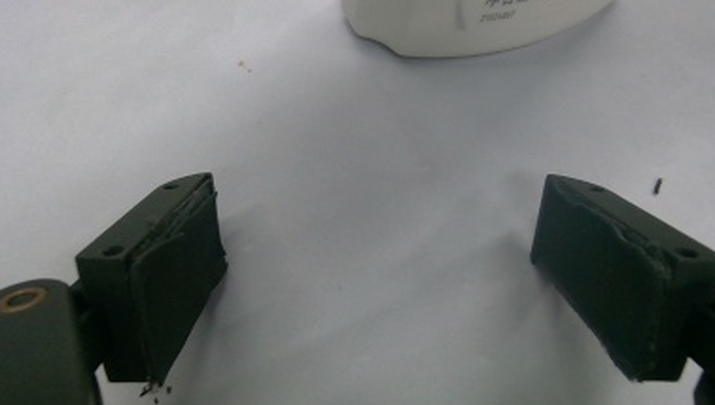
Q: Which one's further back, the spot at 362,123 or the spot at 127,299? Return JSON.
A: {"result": "spot at 362,123"}
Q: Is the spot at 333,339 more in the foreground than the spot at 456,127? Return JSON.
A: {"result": true}
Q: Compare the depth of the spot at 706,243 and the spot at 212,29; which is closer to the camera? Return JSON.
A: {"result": "spot at 706,243"}
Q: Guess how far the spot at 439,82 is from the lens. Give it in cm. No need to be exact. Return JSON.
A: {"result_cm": 13}
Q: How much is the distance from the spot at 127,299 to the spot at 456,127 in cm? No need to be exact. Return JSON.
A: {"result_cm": 9}
